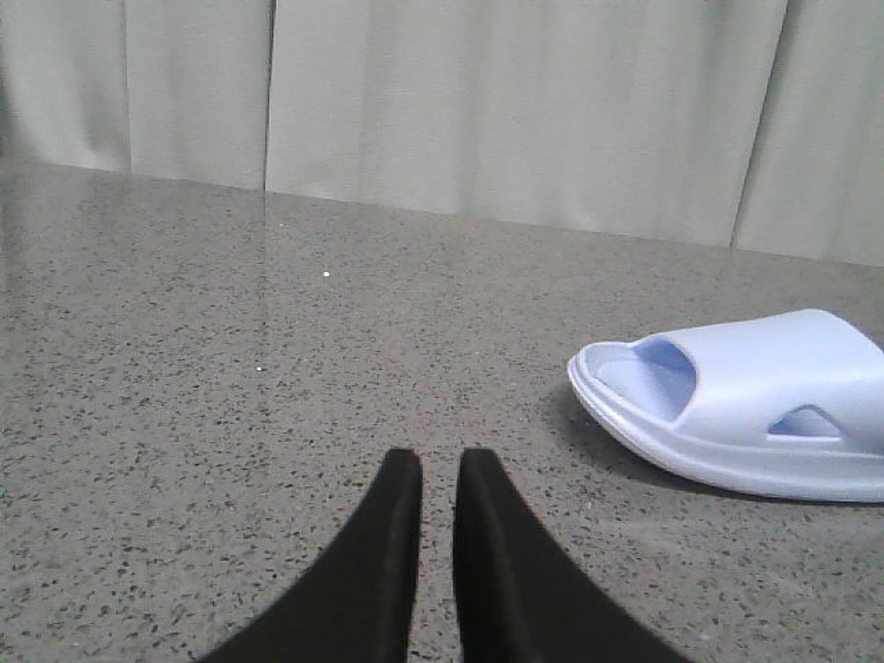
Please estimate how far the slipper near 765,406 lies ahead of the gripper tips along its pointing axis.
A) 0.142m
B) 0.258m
A
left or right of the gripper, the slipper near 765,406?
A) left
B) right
B
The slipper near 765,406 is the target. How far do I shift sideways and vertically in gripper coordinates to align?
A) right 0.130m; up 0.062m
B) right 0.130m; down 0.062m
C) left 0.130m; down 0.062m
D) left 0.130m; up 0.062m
B
